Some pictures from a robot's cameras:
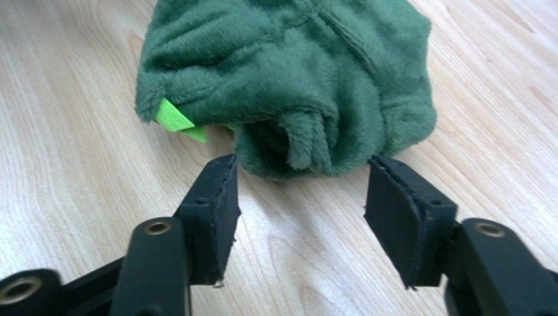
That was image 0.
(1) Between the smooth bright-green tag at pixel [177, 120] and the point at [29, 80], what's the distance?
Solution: Approximately 11.2 centimetres
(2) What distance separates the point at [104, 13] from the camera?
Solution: Approximately 18.5 centimetres
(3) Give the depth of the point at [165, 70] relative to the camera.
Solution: Approximately 11.8 centimetres
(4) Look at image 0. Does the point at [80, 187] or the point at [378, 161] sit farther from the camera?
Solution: The point at [80, 187]
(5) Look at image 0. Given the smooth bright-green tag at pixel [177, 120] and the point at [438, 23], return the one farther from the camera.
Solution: The point at [438, 23]
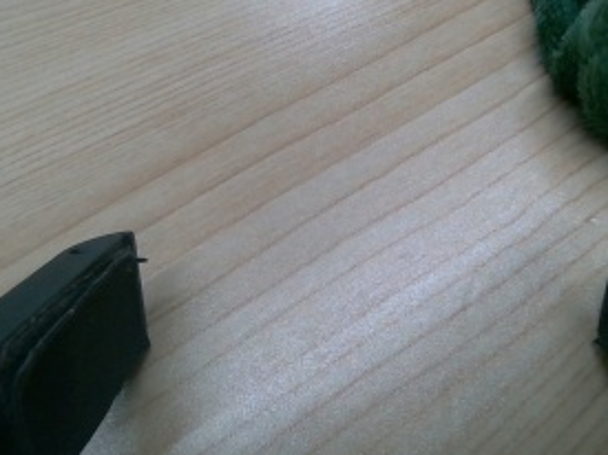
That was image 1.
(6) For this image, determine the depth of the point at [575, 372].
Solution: Approximately 8.9 centimetres
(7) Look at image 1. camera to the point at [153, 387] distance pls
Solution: Approximately 9.1 centimetres
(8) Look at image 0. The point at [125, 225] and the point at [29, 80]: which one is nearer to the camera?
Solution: The point at [125, 225]
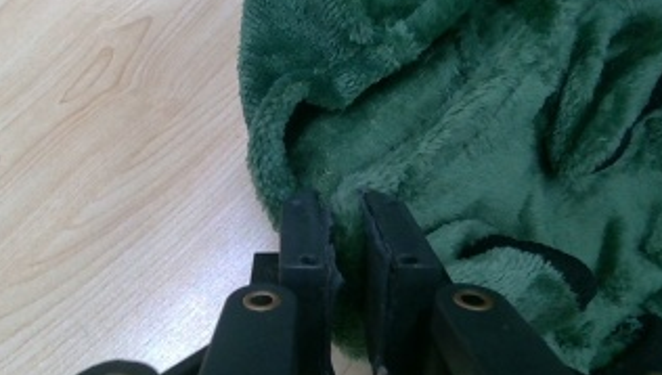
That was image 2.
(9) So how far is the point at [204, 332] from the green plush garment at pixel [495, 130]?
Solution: Approximately 13.6 centimetres
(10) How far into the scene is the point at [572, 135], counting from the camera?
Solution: Approximately 12.9 centimetres
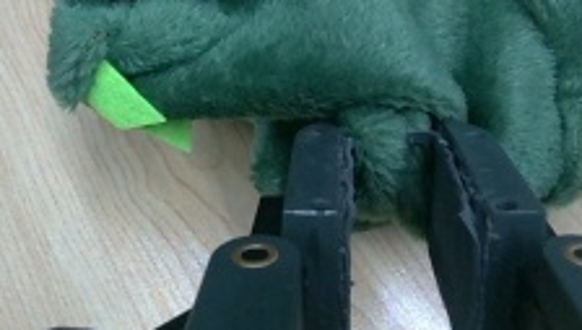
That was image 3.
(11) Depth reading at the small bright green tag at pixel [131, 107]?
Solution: Approximately 9.7 centimetres
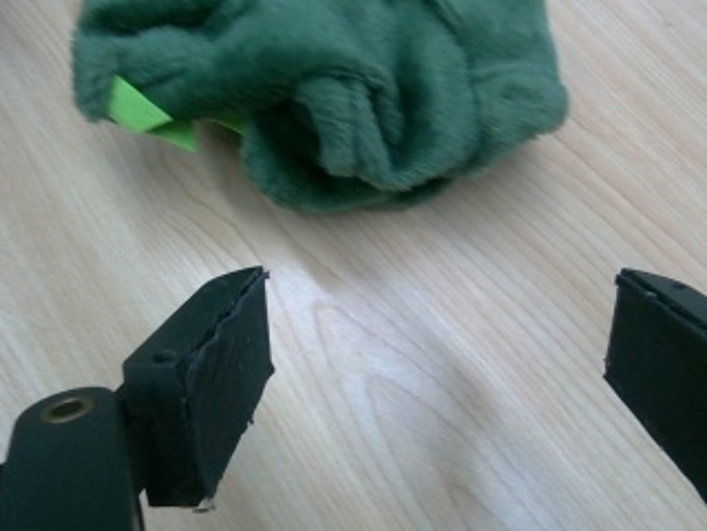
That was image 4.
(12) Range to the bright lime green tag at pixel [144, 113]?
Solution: Approximately 12.6 centimetres
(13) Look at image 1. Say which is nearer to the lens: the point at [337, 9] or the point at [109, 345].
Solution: The point at [109, 345]
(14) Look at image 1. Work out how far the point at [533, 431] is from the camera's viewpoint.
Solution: Approximately 8.5 centimetres
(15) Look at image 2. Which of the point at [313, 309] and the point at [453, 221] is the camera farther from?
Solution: The point at [453, 221]
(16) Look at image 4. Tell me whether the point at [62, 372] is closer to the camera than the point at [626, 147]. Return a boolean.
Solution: True
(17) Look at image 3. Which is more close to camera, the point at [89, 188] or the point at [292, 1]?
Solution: The point at [292, 1]
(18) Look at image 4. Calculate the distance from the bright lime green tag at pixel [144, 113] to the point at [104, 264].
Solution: Approximately 5.3 centimetres
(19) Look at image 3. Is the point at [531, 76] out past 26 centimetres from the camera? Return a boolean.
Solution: False
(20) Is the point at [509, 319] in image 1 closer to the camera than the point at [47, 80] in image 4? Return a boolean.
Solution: True
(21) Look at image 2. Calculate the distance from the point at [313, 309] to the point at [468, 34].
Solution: Approximately 8.5 centimetres
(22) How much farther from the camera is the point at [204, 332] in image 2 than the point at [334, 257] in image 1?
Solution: 8.0 centimetres
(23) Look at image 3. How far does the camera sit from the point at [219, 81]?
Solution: Approximately 9.0 centimetres
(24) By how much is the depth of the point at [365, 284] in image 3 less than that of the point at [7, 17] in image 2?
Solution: 7.5 centimetres
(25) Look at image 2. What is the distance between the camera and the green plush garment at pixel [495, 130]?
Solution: Approximately 11.4 centimetres
